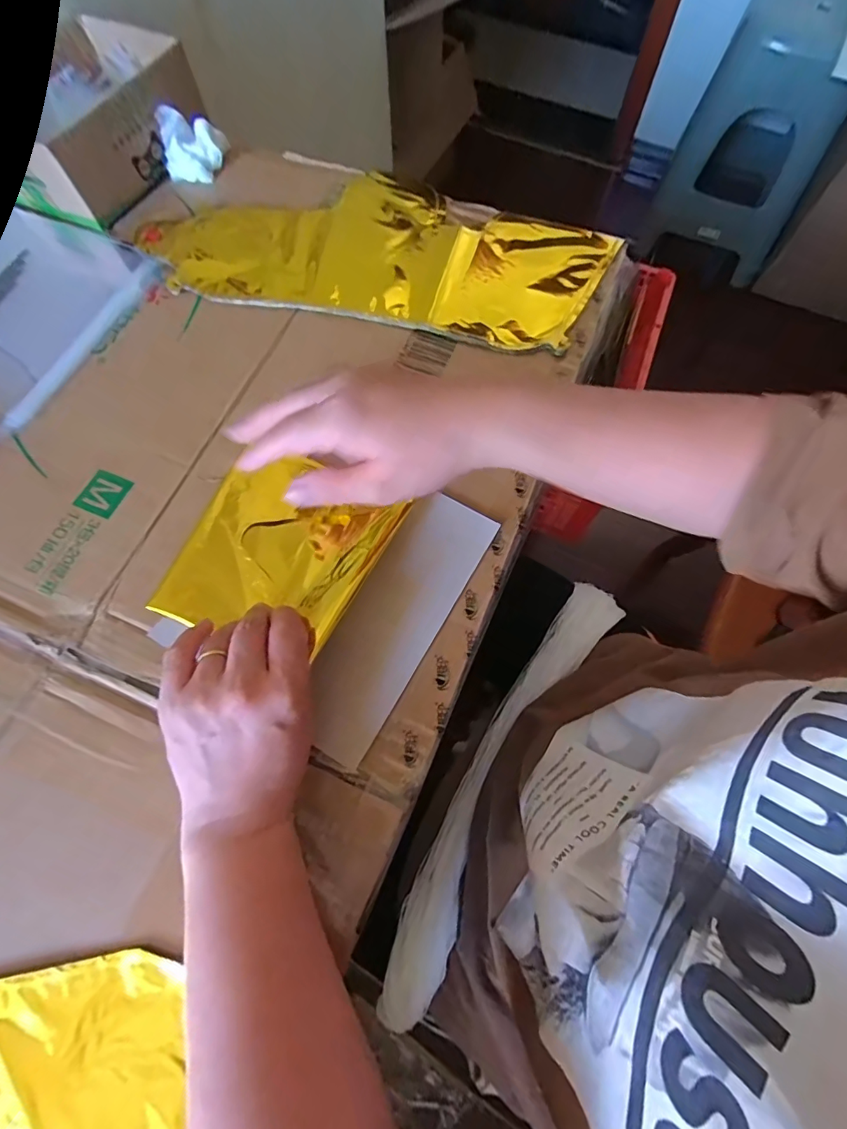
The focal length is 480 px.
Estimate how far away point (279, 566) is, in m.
0.32
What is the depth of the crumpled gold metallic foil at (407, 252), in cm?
43.7
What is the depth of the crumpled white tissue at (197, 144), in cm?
47.6
